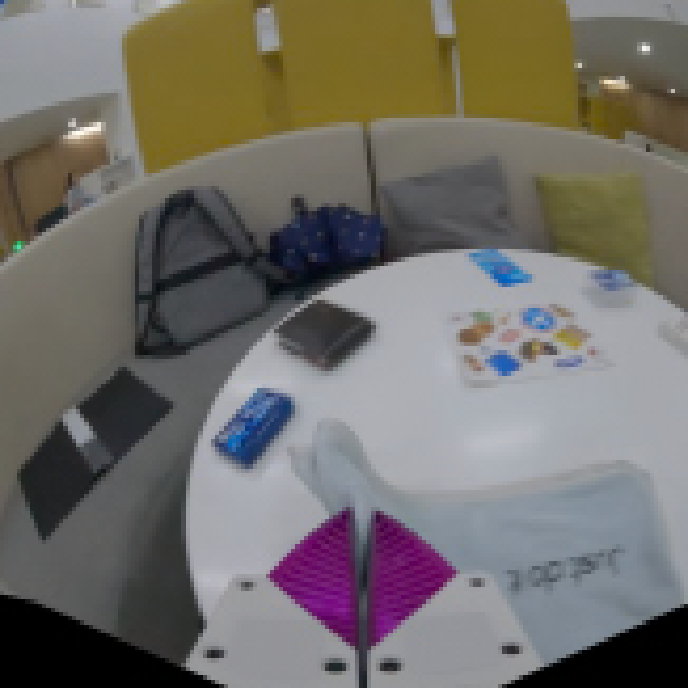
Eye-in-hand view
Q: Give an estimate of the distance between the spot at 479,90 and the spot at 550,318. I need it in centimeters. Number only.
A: 110
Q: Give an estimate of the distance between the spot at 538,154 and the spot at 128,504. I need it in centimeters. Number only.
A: 153
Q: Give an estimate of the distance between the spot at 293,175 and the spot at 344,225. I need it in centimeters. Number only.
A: 26
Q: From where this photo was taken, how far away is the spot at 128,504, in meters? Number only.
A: 0.60
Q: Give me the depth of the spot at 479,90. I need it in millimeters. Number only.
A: 1065
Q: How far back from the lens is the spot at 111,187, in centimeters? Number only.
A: 505
